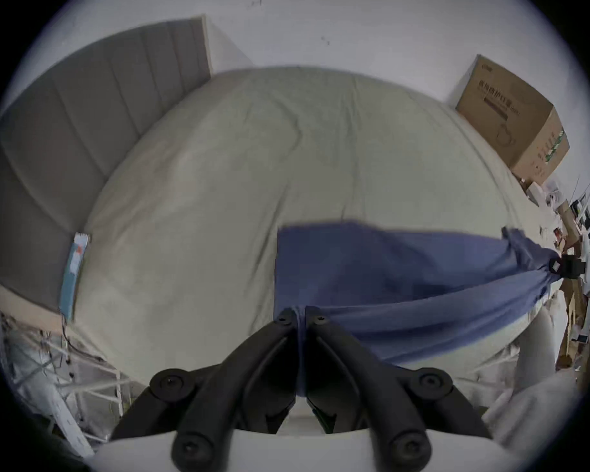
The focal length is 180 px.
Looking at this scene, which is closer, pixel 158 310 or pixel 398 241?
pixel 158 310

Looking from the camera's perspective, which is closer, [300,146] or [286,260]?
[286,260]

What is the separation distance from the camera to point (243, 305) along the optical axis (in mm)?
174

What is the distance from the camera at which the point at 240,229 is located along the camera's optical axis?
0.214 m

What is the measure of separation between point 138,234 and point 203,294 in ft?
0.497

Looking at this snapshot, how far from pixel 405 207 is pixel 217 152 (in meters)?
0.323

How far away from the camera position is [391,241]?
0.211 metres

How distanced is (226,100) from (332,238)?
501 mm

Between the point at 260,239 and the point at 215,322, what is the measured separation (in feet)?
0.342

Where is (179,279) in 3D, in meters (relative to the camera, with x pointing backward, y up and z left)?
(-0.182, -0.051, 0.134)

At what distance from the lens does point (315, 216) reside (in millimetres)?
226

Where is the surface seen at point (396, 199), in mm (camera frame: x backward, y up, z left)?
(-246, 55, -153)

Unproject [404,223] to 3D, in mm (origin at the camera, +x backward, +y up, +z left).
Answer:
(-226, 17, -153)

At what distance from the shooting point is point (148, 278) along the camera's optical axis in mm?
179

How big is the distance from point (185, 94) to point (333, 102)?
57.2 centimetres

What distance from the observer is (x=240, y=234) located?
21.2cm

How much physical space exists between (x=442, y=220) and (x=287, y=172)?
10.21 inches

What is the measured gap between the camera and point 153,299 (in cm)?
16.8

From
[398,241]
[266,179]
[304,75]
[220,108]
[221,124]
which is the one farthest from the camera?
[304,75]

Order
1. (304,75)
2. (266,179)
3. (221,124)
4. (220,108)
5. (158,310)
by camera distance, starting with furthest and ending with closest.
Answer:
(304,75)
(220,108)
(221,124)
(266,179)
(158,310)

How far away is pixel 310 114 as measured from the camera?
356 millimetres

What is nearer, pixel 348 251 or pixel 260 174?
pixel 348 251

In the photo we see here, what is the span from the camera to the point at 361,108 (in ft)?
1.306
